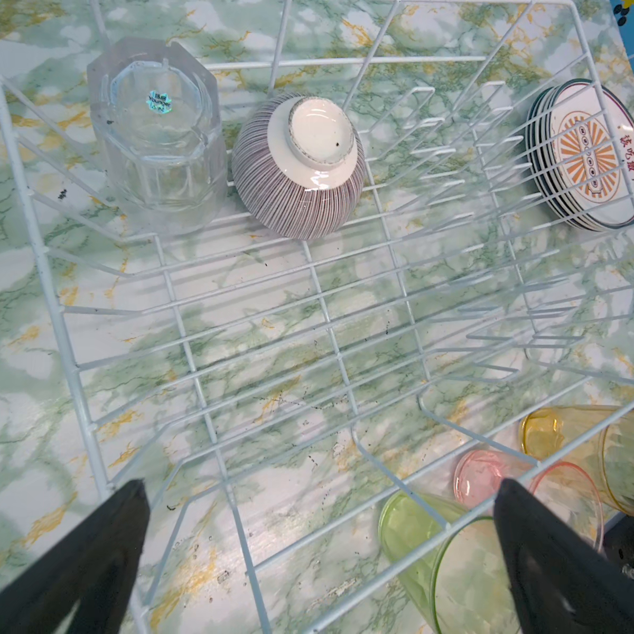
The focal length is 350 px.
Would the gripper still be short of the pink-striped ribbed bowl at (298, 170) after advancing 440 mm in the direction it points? no
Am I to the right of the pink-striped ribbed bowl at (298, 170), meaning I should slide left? yes
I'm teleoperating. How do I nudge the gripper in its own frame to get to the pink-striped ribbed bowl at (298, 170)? left: 12 mm, up: 48 mm, forward: 200 mm
